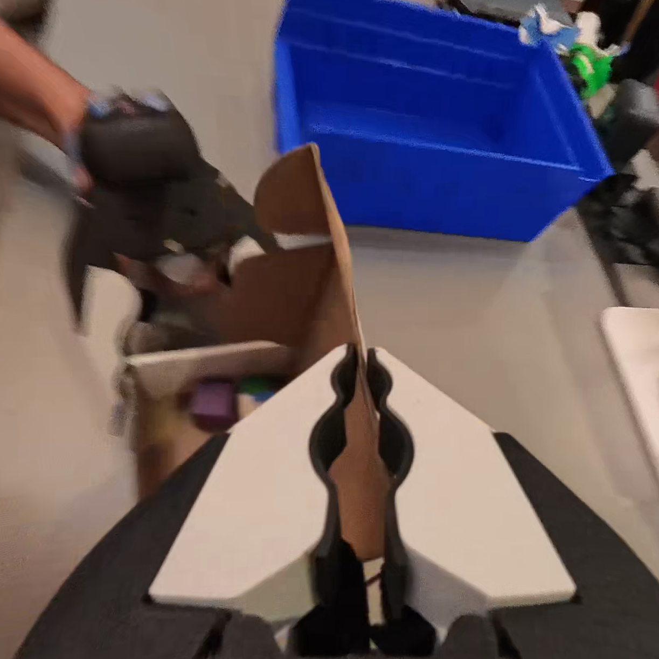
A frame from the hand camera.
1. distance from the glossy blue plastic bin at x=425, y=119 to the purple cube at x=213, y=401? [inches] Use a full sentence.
Going straight from the glossy blue plastic bin at x=425, y=119 to the purple cube at x=213, y=401 covers 17.7 in.
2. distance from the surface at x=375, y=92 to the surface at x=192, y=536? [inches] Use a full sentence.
Going straight from the surface at x=375, y=92 to the surface at x=192, y=536 covers 22.2 in.
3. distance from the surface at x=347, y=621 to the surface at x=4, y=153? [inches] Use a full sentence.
Going straight from the surface at x=347, y=621 to the surface at x=4, y=153 covers 58.1 in.
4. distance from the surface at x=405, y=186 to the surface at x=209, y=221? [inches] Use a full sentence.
Going straight from the surface at x=405, y=186 to the surface at x=209, y=221 covers 7.8 in.
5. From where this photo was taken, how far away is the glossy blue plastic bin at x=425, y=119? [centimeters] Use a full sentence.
The glossy blue plastic bin at x=425, y=119 lies at roughly 56.7 cm from the camera.
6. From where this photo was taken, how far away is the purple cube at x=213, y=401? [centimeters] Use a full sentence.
In this image, the depth of the purple cube at x=213, y=401 is roughly 29.7 cm.
